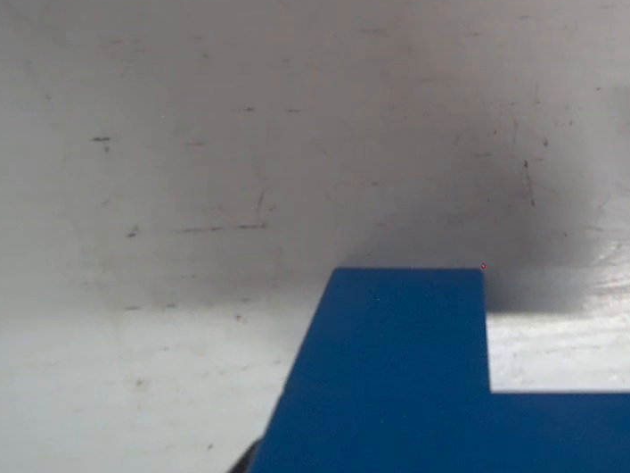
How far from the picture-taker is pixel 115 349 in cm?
14.9

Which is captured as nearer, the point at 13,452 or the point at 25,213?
the point at 25,213

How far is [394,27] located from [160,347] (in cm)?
8.1

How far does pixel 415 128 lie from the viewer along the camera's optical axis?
11.7cm

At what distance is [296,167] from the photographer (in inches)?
4.95

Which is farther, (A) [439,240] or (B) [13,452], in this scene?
(B) [13,452]

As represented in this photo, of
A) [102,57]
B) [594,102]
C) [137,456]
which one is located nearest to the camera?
[594,102]

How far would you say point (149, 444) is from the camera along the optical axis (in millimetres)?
157

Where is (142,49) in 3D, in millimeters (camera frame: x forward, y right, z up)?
(124, -31, 34)

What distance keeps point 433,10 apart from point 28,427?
12.1cm

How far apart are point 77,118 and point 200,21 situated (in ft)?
0.100

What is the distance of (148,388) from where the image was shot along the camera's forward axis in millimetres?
151

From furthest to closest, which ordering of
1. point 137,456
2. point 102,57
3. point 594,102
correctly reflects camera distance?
point 137,456
point 102,57
point 594,102

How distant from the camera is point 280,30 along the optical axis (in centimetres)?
11.6

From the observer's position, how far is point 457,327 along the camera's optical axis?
0.355 feet

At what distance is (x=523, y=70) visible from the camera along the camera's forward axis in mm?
107

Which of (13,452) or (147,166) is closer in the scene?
(147,166)

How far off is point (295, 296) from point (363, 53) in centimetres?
5.1

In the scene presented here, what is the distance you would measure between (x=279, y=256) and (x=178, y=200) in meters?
0.022

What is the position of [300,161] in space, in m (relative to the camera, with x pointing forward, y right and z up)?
(0.125, -0.002, 0.014)

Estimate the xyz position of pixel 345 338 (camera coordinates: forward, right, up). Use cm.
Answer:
(10.9, 0.6, -1.6)

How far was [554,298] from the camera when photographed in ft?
0.408

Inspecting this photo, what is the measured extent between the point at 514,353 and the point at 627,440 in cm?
5.2
